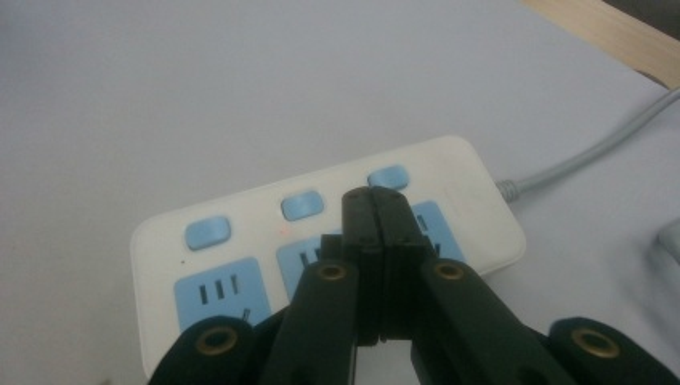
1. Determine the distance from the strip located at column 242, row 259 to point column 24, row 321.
0.105 meters
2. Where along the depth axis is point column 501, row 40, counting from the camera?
0.257 meters
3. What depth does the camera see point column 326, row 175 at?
0.165 meters
